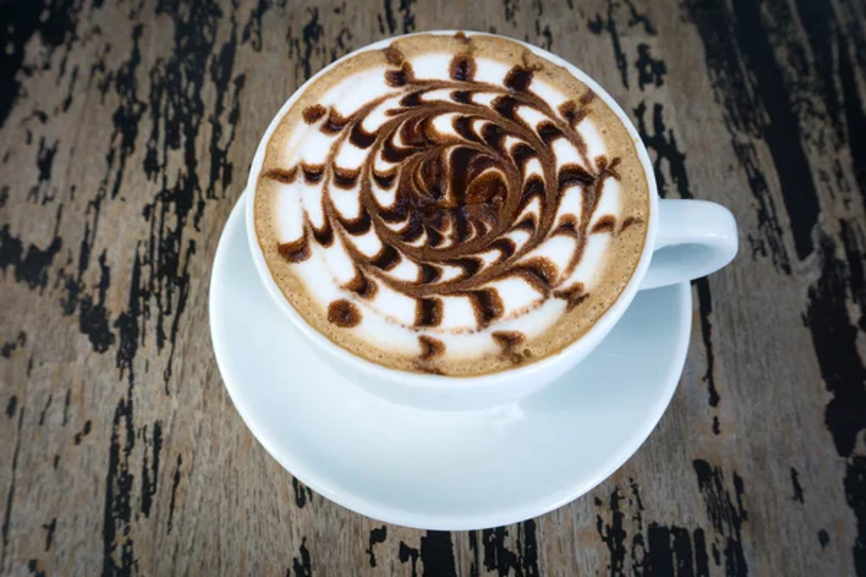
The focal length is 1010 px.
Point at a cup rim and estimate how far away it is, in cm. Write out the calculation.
Location: (445, 380)
Edge pixels: (248, 238), (650, 258)
Size in the image = sqrt((650 - 248)^2 + (258 - 238)^2) = 402 px
Actual size ≈ 10.2 cm
Distance = focal length * actual size / size in the image = 1010 * 10.2 / 402 = 25.6 cm
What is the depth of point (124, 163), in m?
0.363
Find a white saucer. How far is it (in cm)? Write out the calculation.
Location: (440, 445)
Edge pixels: (228, 388), (648, 432)
Size in the image = sqrt((648 - 228)^2 + (432 - 388)^2) = 422 px
Actual size ≈ 12.0 cm
Distance = focal length * actual size / size in the image = 1010 * 12.0 / 422 = 28.7 cm
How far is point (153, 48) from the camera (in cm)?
38.5
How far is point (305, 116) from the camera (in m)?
0.285
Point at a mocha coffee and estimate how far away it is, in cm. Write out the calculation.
Location: (451, 204)
Edge pixels: (257, 195), (647, 215)
Size in the image = sqrt((647 - 257)^2 + (215 - 195)^2) = 391 px
Actual size ≈ 10.5 cm
Distance = focal length * actual size / size in the image = 1010 * 10.5 / 391 = 27.1 cm
